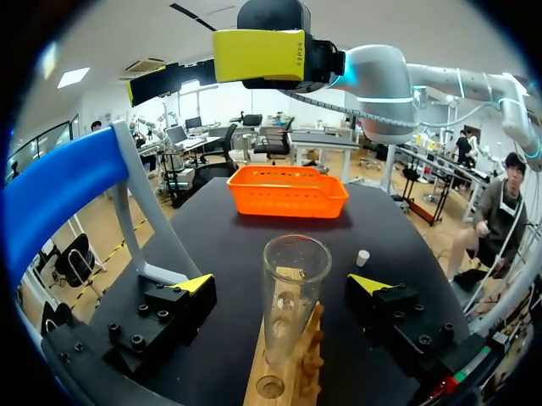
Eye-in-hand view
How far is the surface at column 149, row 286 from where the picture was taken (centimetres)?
Roughly 24.5 cm.

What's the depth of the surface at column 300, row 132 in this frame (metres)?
2.211 m from the camera.

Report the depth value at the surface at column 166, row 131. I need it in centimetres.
160.7 cm from the camera.

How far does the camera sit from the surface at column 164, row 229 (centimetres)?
Around 19.3 cm.

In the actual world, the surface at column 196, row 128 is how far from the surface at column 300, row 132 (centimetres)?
About 424.5 cm apart.

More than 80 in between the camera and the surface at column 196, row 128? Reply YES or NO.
YES

